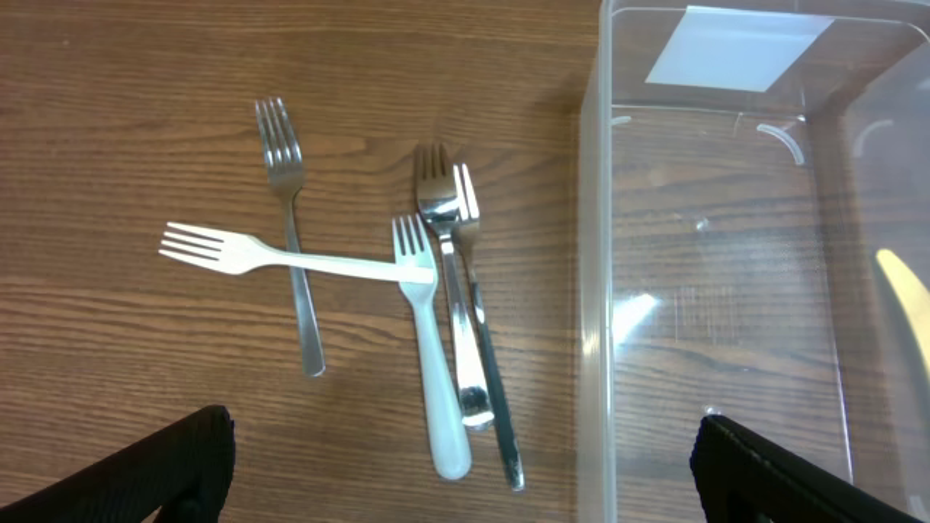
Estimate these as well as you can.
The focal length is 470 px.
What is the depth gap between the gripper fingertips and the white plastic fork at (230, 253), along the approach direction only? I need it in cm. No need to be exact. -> 21 cm
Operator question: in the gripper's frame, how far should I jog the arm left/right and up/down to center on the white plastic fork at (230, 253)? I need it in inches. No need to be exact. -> 6 in left and 2 in down
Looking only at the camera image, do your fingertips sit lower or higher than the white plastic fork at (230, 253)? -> lower
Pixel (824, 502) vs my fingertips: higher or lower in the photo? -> lower
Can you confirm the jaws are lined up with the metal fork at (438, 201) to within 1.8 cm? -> no
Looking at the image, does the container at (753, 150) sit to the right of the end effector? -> yes
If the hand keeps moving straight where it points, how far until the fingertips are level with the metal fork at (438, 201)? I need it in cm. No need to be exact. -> 22 cm
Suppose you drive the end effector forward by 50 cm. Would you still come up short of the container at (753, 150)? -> no
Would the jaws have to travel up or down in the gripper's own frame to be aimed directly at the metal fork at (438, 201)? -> down
